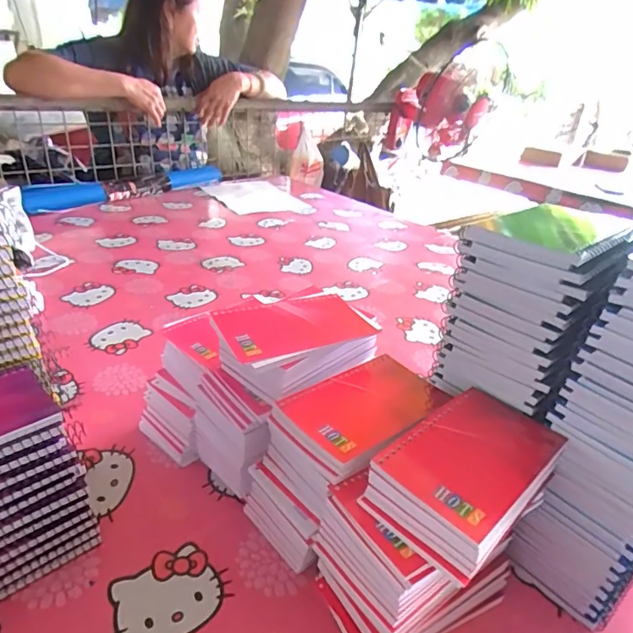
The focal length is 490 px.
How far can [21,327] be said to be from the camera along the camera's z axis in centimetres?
41.6

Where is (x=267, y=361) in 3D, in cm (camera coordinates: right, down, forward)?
(-3.8, 3.5, 37.8)

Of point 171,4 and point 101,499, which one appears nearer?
point 101,499

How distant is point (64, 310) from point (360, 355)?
1.725 ft

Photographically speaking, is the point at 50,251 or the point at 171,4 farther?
the point at 171,4

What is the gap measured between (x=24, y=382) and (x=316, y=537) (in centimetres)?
27.5

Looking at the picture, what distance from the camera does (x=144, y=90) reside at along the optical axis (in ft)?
3.95

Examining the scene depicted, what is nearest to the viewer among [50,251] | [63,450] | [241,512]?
[63,450]

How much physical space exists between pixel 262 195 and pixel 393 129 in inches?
29.60

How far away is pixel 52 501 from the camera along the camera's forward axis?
0.37m

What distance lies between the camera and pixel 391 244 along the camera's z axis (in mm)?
1140

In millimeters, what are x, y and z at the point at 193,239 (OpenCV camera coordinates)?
(-274, -172, 1086)

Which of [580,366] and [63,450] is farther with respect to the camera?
[63,450]

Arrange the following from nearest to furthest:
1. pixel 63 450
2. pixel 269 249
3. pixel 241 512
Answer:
pixel 63 450
pixel 241 512
pixel 269 249

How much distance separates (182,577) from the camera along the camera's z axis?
397mm

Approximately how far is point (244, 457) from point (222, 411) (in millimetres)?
46

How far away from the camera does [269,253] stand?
102.8cm

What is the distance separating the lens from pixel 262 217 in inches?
48.28

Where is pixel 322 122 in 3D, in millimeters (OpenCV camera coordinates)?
(24, -741, 1864)

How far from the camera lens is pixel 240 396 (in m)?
0.43

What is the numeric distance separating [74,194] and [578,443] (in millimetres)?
1201

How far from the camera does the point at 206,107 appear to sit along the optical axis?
1397 mm

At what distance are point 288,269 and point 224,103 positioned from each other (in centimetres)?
72.6
